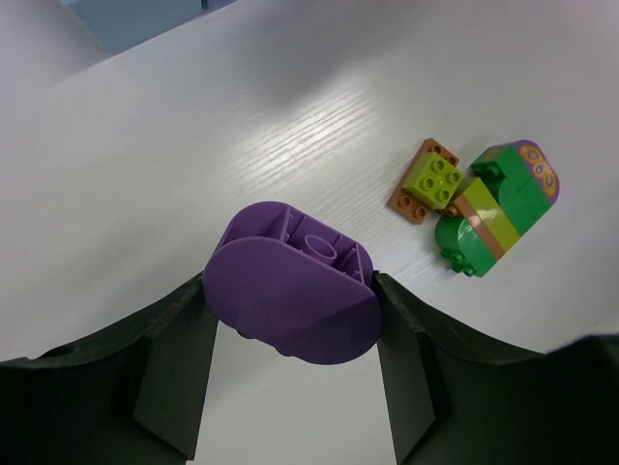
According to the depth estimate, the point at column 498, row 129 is 32.4 centimeters from the camera.
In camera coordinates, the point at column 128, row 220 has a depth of 26.0 centimeters.
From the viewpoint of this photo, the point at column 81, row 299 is 25.8 centimeters away.
